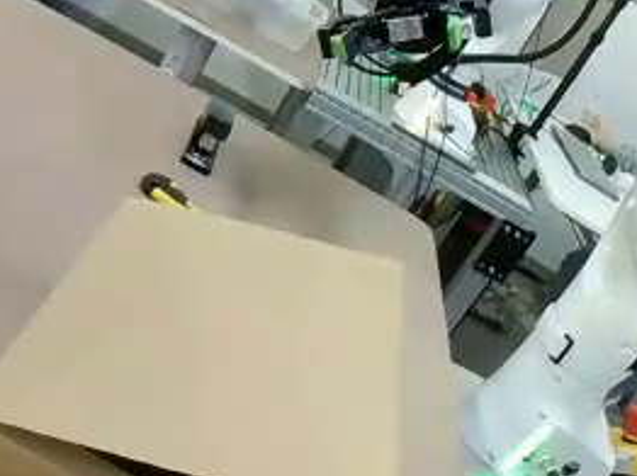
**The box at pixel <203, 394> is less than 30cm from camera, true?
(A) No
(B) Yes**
A

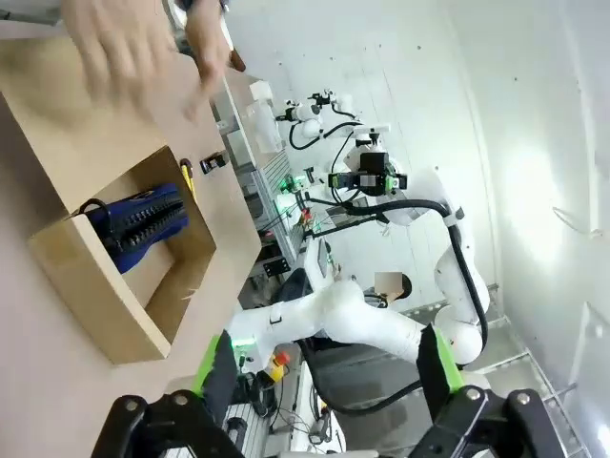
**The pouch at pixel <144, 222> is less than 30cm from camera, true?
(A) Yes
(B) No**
B

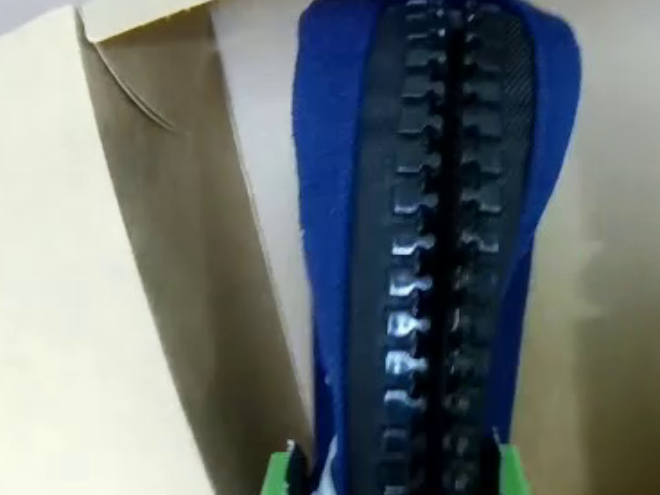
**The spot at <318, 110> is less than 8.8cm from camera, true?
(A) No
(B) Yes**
A

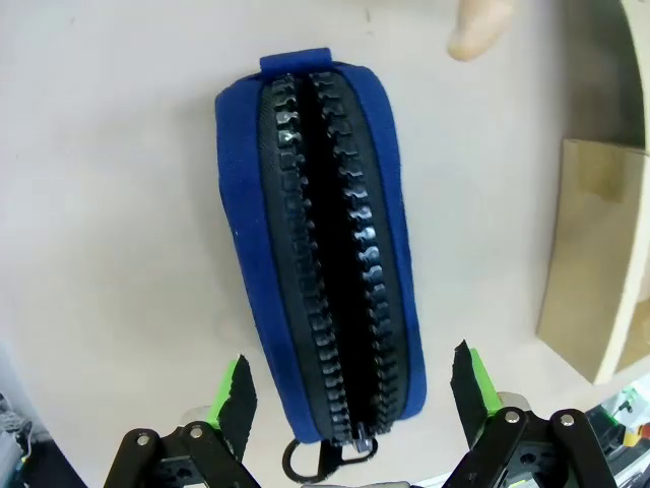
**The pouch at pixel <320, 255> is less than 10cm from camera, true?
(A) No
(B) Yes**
A

